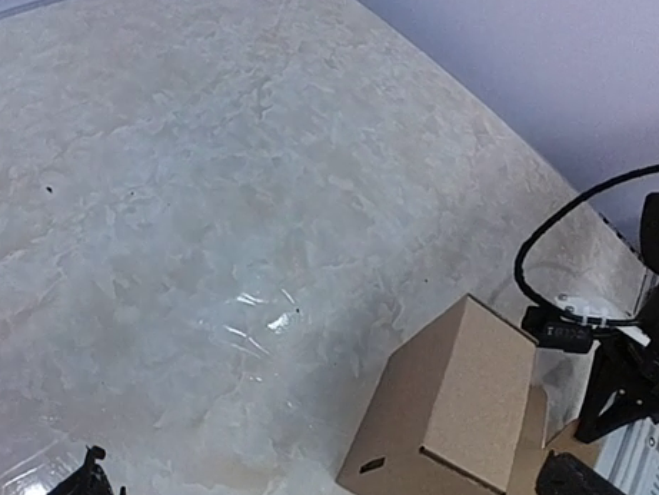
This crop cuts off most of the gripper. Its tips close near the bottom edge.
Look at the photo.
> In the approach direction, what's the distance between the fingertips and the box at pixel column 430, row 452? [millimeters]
101
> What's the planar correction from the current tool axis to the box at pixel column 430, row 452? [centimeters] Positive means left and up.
[-5.4, -11.0]
